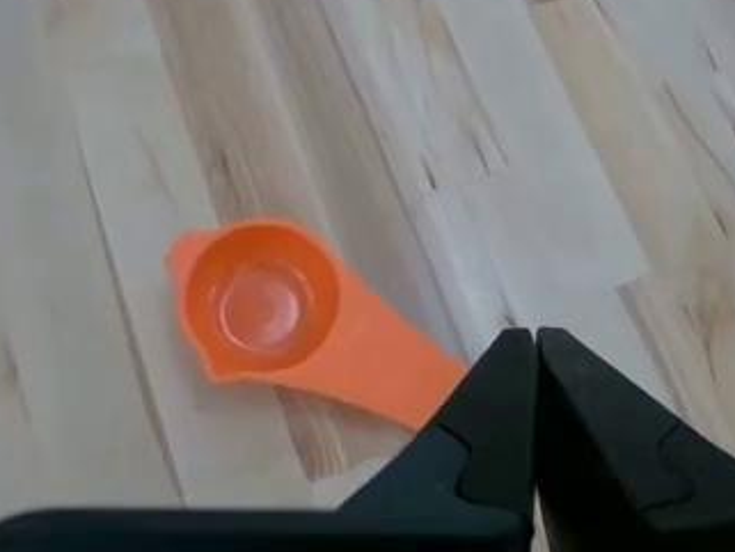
Depth of point [353, 221] from the viewer? A rough figure will do.

Approximately 13 in.

Distance of point [429, 221] from the lens? A rough figure will do.

13 in, roughly.

i need the depth for point [495, 44]
A rough figure will do.

Estimated at 14 in.

So how far away from us is point [674, 191] in this picture? A rough figure will do.

Approximately 13 in.

camera to point [408, 166] distance pls
A rough figure will do.

The depth is 13 in.

Distance between point [495, 44] and point [14, 159] please
A rough figure will do.

Somewhere around 9 in.

